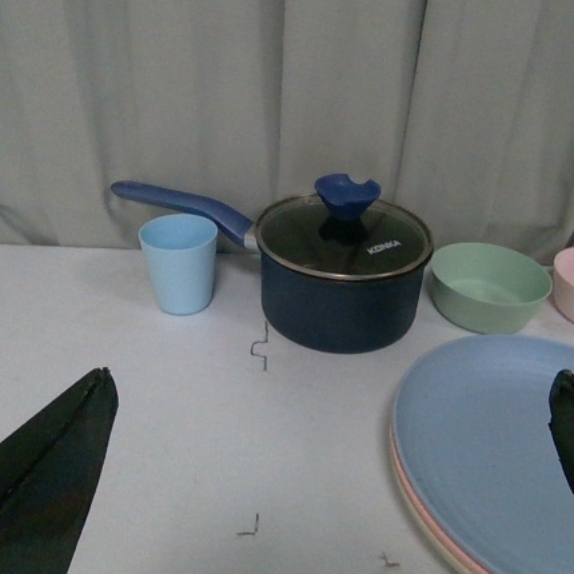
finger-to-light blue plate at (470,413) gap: 37.4 centimeters.
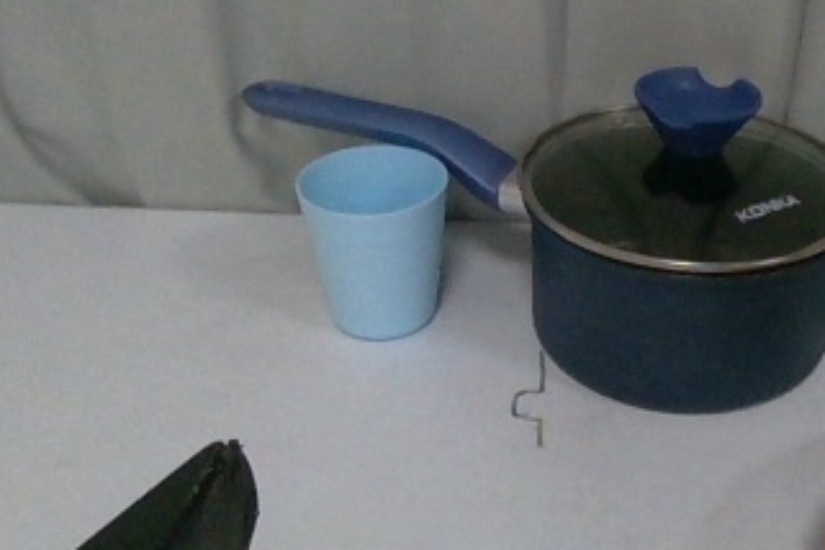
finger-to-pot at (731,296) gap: 36.5 centimeters.
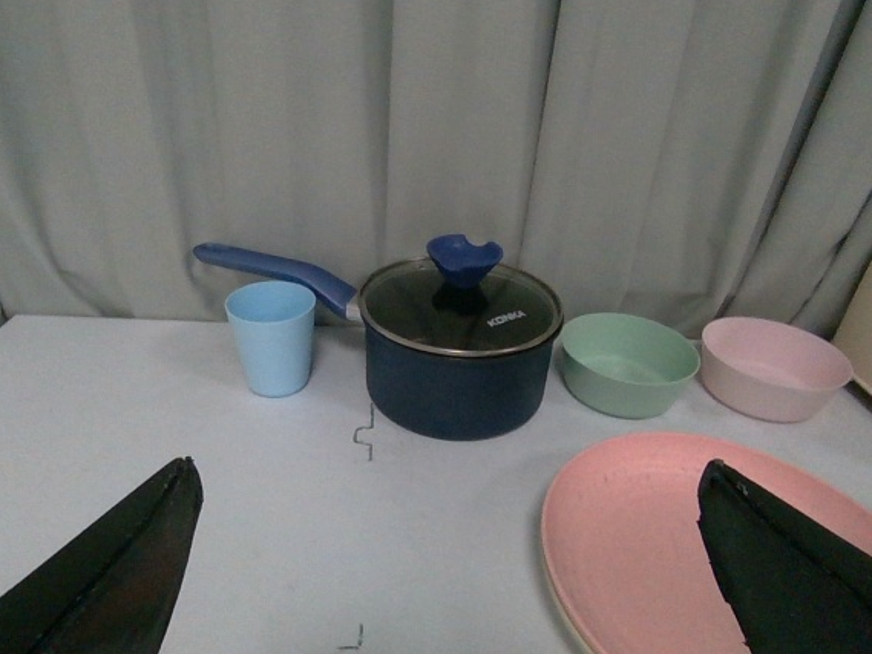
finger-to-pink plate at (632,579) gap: 33.9 centimeters.
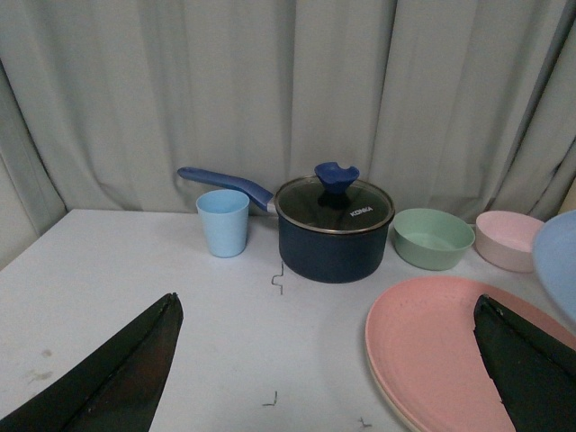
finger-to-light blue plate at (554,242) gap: 39.7 centimeters.
